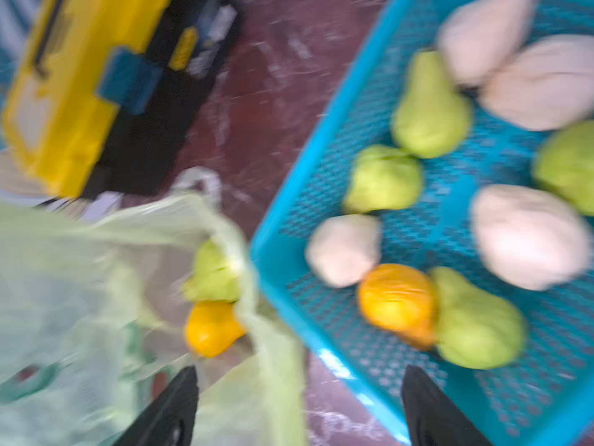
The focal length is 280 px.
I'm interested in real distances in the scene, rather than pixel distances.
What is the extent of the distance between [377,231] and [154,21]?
35.5 centimetres

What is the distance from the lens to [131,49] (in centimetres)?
34.3

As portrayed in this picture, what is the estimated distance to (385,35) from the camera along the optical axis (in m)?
0.245

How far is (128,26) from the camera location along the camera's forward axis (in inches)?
12.95

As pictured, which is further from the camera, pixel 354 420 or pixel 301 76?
pixel 301 76

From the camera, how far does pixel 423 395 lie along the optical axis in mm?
82

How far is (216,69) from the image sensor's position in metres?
0.454

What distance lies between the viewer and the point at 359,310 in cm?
30.6

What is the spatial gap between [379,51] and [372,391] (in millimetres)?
269

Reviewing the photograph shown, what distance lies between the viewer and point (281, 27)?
16.48 inches

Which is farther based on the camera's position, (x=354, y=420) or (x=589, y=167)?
(x=354, y=420)

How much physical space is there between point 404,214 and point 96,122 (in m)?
0.397

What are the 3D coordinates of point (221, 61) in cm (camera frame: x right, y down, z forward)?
(-12.1, -24.3, 45.5)

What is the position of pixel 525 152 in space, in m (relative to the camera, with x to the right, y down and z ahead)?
(0.225, -0.064, 0.276)

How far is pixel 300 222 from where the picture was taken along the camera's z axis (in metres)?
0.301

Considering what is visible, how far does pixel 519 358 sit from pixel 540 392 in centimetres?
3.2

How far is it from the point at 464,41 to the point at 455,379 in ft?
0.971

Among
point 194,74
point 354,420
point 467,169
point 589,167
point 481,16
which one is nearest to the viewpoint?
point 589,167

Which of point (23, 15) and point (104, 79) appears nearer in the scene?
point (104, 79)

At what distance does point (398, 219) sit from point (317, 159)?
4.85 inches

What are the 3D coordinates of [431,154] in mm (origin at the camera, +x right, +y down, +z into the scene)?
(132, -63, 275)

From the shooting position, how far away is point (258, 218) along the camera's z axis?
41.7 cm

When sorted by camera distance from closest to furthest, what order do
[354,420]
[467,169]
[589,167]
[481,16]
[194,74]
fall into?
[589,167] < [481,16] < [467,169] < [354,420] < [194,74]
